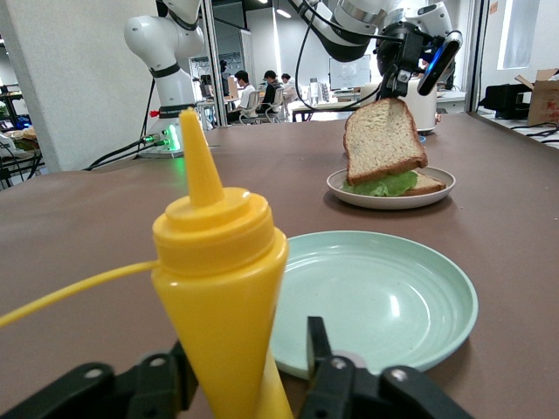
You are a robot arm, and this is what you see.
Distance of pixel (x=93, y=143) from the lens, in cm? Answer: Looks like 114.4 cm.
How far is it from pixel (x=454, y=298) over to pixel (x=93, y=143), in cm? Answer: I get 121.4 cm.
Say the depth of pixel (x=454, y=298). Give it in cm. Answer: About 26.2 cm from the camera.
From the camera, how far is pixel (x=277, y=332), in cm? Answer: Estimated at 25.1 cm.
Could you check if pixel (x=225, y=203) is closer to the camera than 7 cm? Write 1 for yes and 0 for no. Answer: 0
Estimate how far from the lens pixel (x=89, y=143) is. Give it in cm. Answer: 112.8 cm, roughly.
